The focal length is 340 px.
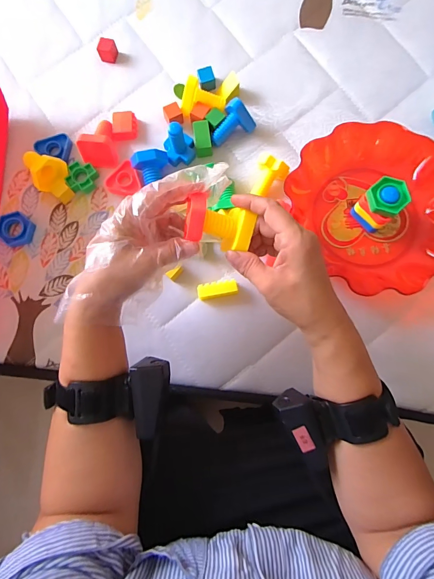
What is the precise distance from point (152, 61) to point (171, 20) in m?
0.07

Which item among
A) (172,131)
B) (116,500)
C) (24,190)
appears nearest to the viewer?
(116,500)

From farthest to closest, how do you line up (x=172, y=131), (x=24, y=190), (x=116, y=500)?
(x=24, y=190), (x=172, y=131), (x=116, y=500)

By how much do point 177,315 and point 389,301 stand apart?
10.04 inches

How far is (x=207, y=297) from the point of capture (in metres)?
0.41

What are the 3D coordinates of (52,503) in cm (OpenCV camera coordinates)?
(-13.7, 17.8, 28.6)

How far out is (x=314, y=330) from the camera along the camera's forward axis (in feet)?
0.93

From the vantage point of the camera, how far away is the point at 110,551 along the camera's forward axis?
0.26m

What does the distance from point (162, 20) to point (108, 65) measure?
98 millimetres

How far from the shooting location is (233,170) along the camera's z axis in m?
0.46

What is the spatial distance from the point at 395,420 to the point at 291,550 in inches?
5.57

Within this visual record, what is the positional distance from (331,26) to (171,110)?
0.26 meters

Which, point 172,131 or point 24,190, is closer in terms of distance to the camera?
point 172,131

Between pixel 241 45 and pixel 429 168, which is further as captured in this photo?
pixel 241 45

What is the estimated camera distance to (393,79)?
1.528ft

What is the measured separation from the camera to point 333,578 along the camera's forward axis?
268 mm

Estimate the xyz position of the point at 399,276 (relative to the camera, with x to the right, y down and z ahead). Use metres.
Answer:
(0.212, -0.015, 0.398)

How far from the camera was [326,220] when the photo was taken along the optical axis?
436 millimetres

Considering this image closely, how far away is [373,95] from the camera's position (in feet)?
1.52

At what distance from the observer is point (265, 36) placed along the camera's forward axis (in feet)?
1.57

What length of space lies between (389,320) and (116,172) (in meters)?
0.38

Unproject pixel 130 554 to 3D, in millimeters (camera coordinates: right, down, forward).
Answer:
(-70, 214, 278)
